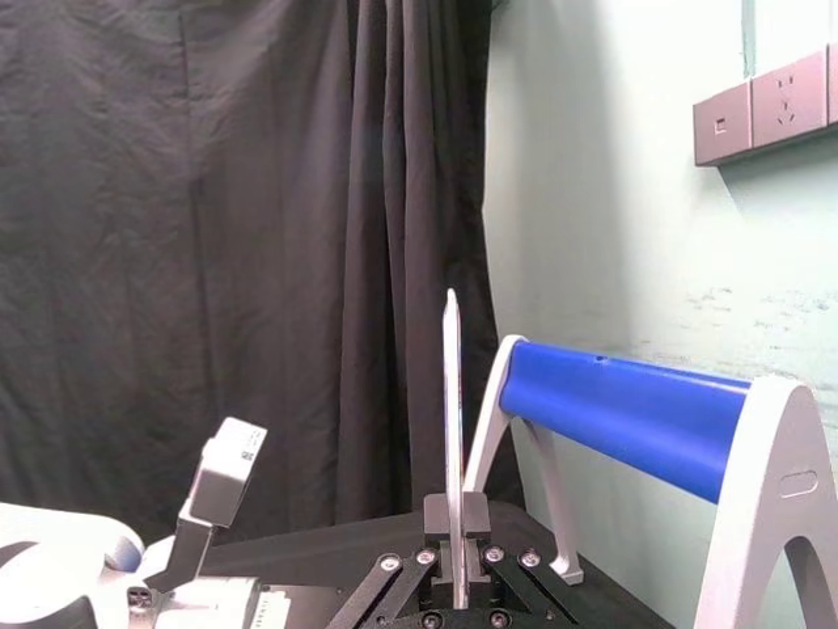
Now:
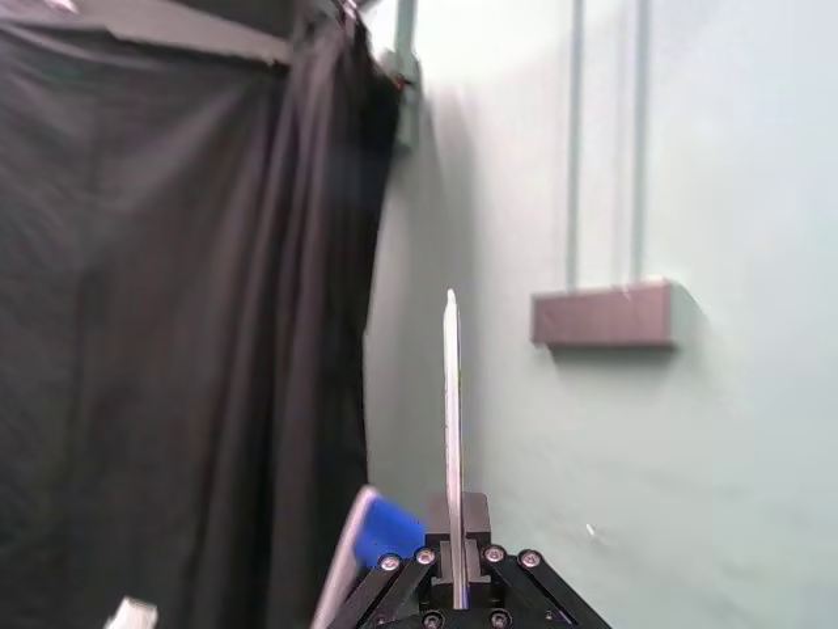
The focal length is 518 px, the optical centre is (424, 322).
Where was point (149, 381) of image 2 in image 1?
[268, 285]
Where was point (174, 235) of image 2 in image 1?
[271, 129]
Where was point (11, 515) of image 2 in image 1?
[169, 419]
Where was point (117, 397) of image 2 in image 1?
[240, 303]
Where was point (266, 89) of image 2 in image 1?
out of view
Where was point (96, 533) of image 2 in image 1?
hidden
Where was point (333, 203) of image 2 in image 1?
[431, 54]
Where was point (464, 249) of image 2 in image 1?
[592, 84]
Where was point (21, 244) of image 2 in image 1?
[133, 161]
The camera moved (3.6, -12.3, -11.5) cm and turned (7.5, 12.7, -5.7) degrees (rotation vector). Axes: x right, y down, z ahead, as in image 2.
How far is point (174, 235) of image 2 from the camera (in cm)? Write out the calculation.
Match in image 1: (271, 129)
Lens distortion: small
Corrected for the turn = (271, 129) rotated by (-7.5, -12.7, 5.7) degrees = (164, 169)
Shift in y = 169 - 235 = -66 px
Pixels from centre = 169 - 322 = -153 px
Depth = (focal length × move down - pixels from centre × move ahead) / shift = (518 × (-12.3) - (-153) × (-11.5)) / (-66) = (-6371.4 - 1759.5) / (-66) = -8130.9 / (-66) = 123.2 cm
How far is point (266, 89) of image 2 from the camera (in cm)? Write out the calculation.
Match in image 1: out of view, so can't triangulate
Estimated depth ≈ 130.6 cm
